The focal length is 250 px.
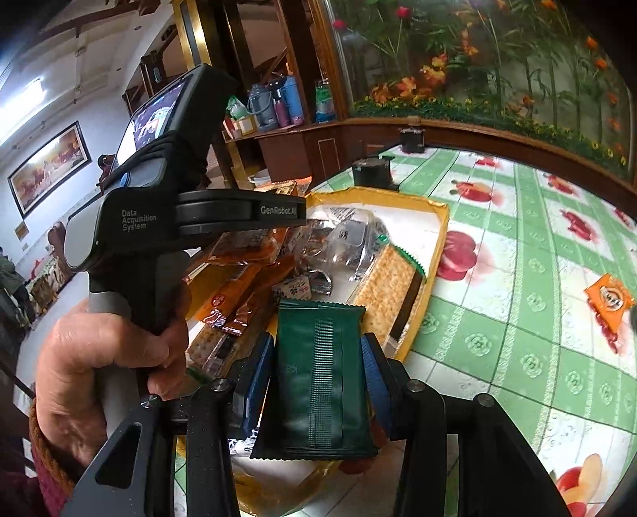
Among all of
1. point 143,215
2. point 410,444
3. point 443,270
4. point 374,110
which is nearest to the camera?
point 410,444

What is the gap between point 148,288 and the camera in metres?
0.100

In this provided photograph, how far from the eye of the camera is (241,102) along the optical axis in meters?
1.545

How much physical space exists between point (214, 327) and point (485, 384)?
0.706ft

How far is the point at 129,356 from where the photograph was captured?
79mm

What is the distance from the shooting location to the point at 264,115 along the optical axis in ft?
4.423

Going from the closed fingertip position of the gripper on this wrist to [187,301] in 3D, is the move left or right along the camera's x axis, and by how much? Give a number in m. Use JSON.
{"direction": "left", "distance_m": 0.076}

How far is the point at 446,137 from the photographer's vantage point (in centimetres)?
93.5

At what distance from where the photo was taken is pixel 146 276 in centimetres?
9.9

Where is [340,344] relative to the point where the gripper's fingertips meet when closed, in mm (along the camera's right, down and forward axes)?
(11, -3, -15)

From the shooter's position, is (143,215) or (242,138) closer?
(143,215)

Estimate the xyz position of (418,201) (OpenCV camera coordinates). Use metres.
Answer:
(0.111, -0.079, 0.238)

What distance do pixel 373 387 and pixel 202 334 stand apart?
0.157 meters

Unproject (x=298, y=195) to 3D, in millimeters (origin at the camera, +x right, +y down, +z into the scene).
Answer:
(-16, -80, 237)

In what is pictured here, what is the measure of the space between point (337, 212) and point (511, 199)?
30.5 cm

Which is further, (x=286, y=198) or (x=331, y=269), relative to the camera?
(x=331, y=269)

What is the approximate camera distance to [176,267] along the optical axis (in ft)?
0.391

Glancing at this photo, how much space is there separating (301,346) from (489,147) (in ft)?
4.139

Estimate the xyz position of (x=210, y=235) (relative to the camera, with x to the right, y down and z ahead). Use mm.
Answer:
(-46, -17, 101)

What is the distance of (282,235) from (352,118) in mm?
1360

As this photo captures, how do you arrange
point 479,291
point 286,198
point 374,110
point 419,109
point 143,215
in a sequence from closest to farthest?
point 143,215 < point 286,198 < point 479,291 < point 419,109 < point 374,110

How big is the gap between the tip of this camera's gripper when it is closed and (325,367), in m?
0.024

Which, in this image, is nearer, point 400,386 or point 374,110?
point 400,386

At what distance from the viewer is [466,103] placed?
0.804 m

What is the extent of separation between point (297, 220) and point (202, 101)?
0.088 metres

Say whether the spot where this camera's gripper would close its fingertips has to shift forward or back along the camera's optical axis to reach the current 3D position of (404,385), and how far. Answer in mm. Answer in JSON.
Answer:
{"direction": "back", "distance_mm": 55}

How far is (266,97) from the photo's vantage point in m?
1.279
